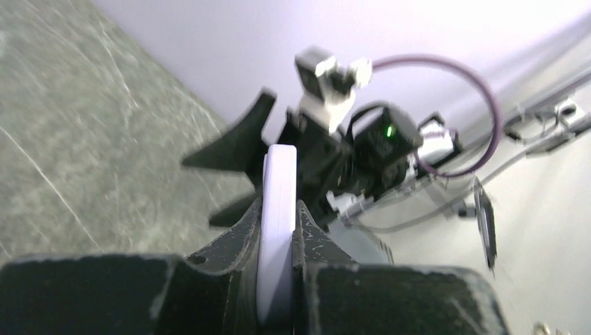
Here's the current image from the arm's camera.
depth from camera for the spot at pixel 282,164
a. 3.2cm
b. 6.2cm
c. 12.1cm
c

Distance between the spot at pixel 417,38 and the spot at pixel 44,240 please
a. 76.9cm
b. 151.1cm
a

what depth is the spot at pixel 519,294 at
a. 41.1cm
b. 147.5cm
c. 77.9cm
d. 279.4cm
b

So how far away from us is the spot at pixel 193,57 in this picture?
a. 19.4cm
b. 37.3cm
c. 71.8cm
c

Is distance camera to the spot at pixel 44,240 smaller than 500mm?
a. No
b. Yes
b

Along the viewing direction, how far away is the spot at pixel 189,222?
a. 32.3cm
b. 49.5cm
b

